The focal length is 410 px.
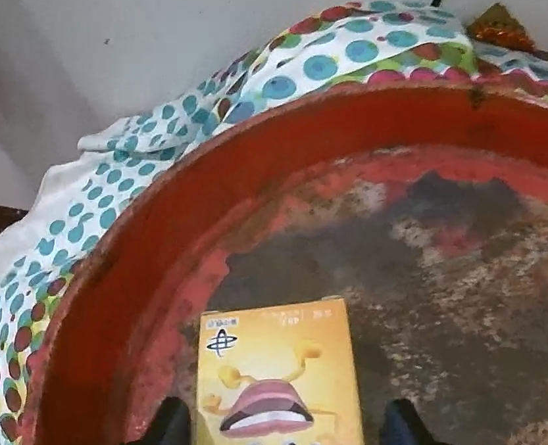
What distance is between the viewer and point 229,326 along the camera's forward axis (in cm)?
13.0

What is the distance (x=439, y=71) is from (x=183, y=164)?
19.2 cm

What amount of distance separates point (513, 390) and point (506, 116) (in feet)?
0.47

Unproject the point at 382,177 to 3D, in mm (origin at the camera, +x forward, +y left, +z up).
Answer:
(209, -57, 25)

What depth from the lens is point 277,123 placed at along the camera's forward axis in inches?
8.01

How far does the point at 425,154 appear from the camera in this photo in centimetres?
21.5

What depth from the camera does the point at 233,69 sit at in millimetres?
449

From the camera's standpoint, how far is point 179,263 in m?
0.19

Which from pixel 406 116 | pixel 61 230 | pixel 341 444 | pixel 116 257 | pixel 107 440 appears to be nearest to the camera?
pixel 341 444

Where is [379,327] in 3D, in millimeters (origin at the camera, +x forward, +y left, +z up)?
(152, -42, -41)

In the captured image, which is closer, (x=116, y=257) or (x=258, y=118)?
(x=116, y=257)

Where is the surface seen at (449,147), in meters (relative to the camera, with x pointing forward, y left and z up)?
(0.213, -0.098, 0.046)

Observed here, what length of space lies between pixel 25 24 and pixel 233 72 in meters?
0.44

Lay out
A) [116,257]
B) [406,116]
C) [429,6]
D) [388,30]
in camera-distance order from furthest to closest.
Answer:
[429,6]
[388,30]
[406,116]
[116,257]

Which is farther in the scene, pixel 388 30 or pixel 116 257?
pixel 388 30

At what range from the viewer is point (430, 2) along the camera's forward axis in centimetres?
33.4

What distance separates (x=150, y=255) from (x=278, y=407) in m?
0.10

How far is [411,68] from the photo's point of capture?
0.26 m

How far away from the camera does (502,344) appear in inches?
5.36

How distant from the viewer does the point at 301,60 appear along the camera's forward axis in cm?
28.9

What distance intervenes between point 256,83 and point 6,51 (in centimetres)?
62.9

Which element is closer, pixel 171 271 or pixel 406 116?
pixel 171 271

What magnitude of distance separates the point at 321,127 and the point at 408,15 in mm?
187
